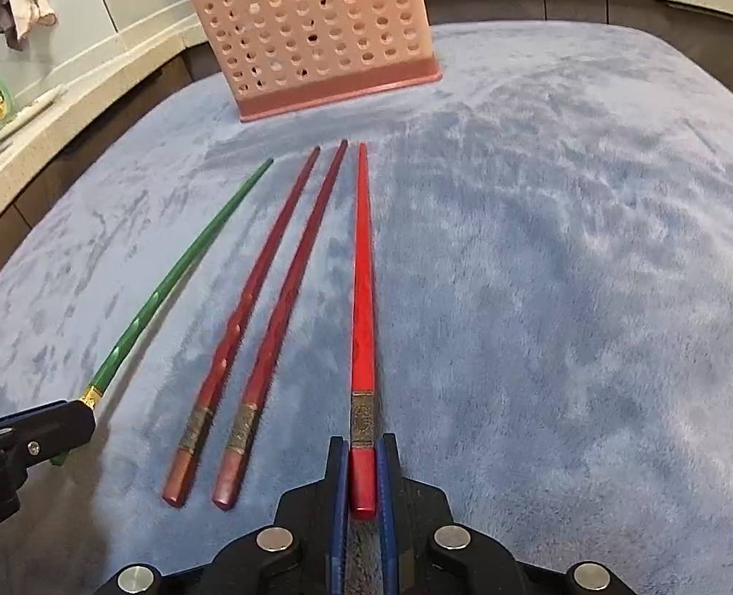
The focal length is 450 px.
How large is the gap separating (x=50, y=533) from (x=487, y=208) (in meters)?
0.255

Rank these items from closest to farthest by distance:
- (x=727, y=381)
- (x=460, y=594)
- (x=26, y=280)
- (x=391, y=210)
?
1. (x=460, y=594)
2. (x=727, y=381)
3. (x=391, y=210)
4. (x=26, y=280)

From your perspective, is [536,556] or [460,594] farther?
[536,556]

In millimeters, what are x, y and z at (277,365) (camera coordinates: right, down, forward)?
(-35, 27, 174)

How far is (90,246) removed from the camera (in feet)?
0.983

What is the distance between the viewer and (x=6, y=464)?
3.72 inches

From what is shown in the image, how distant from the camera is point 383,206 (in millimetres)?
232

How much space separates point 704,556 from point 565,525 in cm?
4.7

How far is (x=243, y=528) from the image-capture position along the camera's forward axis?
0.130 metres

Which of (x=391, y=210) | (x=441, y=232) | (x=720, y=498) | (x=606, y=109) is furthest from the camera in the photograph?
(x=606, y=109)

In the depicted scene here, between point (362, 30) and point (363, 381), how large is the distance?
11.82 inches

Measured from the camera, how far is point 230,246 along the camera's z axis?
24.2 centimetres

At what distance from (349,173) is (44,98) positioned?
751 mm

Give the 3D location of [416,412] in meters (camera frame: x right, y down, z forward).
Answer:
(0.017, 0.038, 0.147)

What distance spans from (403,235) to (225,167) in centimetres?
17.8

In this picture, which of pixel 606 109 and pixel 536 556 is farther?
pixel 606 109

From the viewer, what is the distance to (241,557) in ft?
0.209

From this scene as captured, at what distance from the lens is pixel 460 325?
167 millimetres

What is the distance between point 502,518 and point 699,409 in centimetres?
7.8

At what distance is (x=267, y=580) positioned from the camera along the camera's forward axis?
0.204 ft

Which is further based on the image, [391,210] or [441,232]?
[391,210]

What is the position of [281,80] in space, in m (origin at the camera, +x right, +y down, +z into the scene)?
(-0.073, -0.191, 0.356)

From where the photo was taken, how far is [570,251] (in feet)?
0.585
